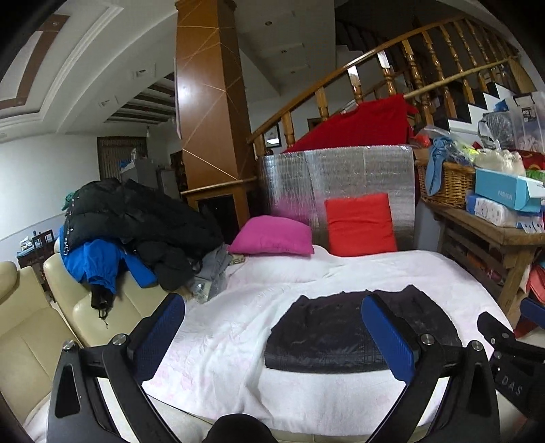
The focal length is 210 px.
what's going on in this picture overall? it's a room seen from behind a gripper, with a bed or couch covered in a white sheet, a couple of cushions, a pile of clothes on one side, a cluttered wooden table on the other and a wooden staircase behind.
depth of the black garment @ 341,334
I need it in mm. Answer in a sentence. It's about 472 millimeters away.
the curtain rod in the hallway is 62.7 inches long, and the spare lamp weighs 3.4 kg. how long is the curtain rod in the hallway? 62.7 inches
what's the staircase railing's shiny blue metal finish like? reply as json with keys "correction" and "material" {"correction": "the railing isn't blue metal, it's brown", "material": "wood"}
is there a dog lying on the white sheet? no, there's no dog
